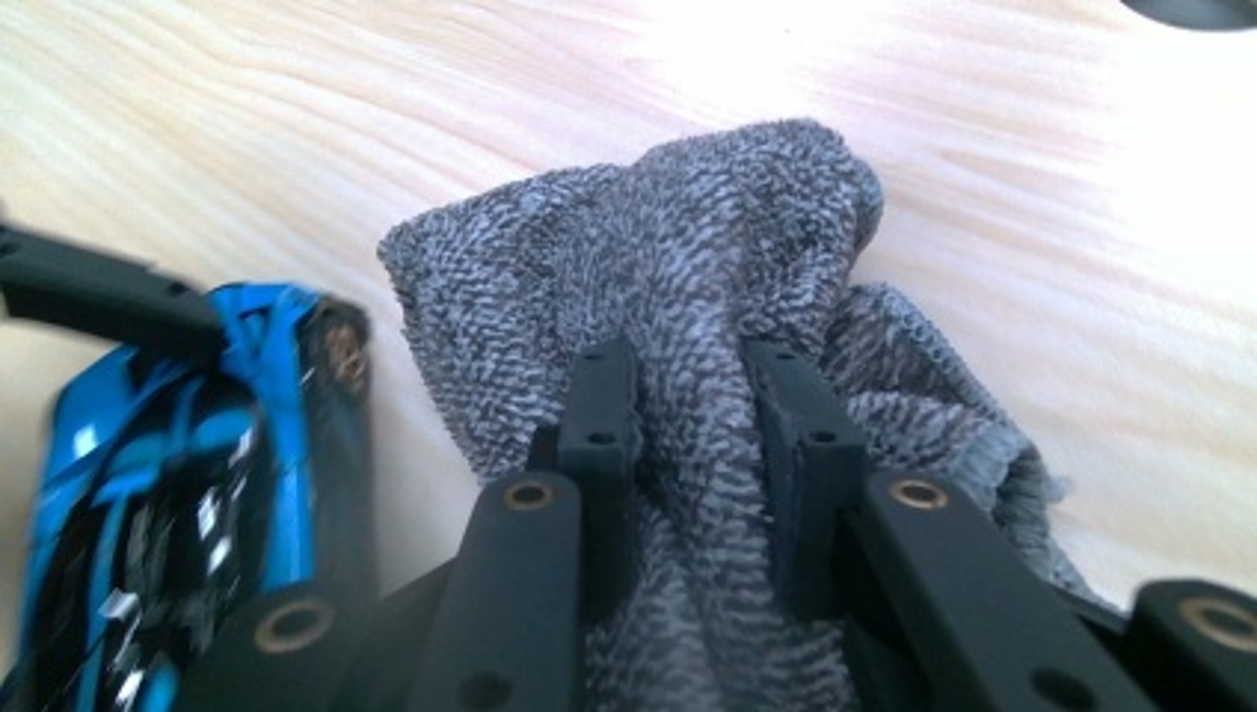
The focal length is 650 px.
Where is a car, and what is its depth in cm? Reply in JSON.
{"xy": [203, 505], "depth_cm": 12.3}
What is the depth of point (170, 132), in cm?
23.3
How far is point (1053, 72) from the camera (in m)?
0.173
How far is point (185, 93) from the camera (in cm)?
24.3
